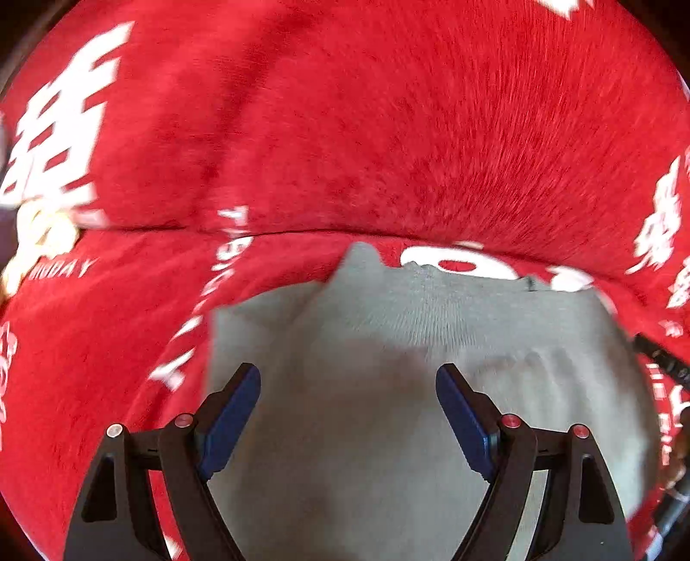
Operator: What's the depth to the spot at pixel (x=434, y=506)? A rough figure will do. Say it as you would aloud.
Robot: eleven centimetres
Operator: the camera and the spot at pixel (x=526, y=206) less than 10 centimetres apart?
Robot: no
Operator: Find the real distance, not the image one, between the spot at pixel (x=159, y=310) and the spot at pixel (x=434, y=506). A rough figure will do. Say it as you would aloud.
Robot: twenty-seven centimetres
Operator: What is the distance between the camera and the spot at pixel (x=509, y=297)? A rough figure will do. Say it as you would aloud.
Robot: twenty-three centimetres
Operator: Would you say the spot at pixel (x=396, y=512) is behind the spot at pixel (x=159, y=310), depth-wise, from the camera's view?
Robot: no
